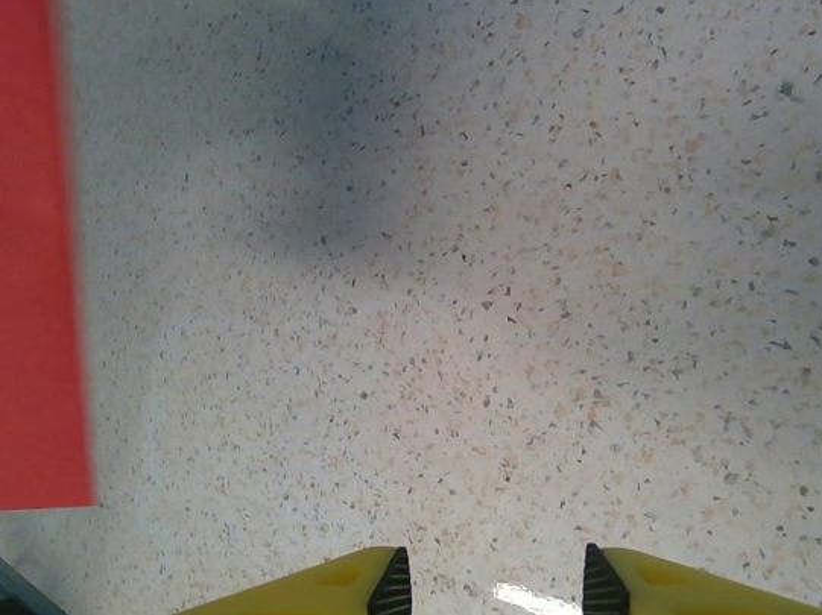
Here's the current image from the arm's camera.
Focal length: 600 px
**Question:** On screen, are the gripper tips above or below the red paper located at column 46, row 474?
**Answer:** below

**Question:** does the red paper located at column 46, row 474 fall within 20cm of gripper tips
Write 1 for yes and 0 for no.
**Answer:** 1

